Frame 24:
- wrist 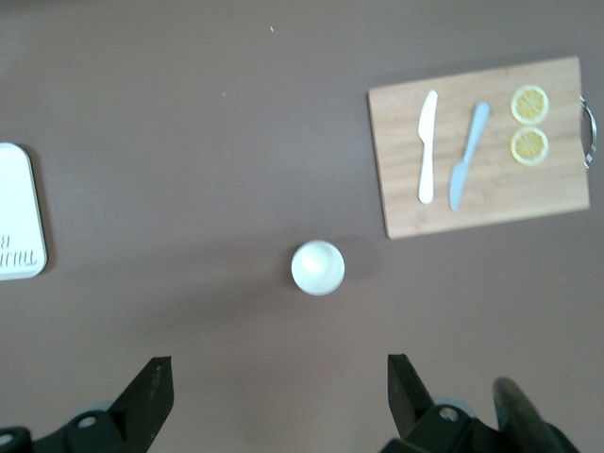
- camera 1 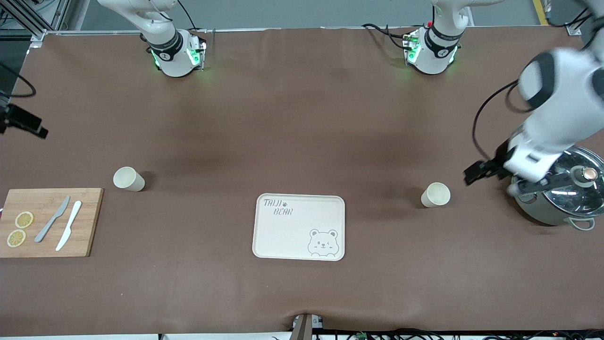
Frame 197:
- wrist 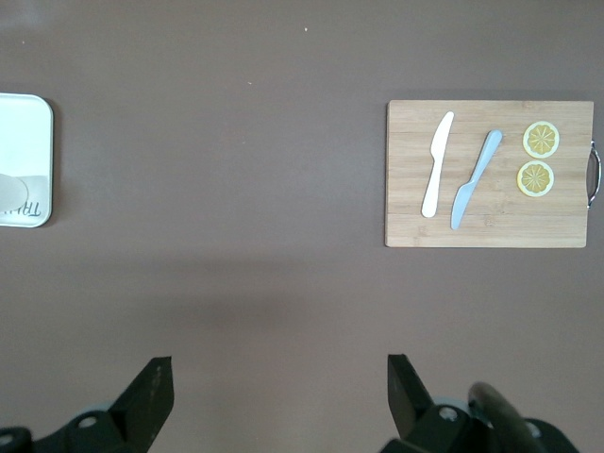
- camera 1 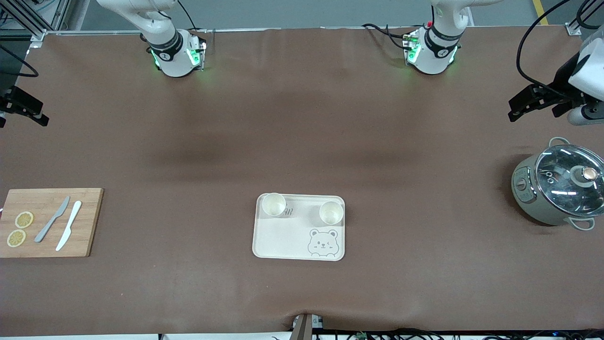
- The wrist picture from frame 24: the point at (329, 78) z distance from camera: 580 mm
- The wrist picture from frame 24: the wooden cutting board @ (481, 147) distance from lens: 576 mm
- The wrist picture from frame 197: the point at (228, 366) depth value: 630 mm
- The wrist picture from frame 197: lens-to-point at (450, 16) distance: 592 mm
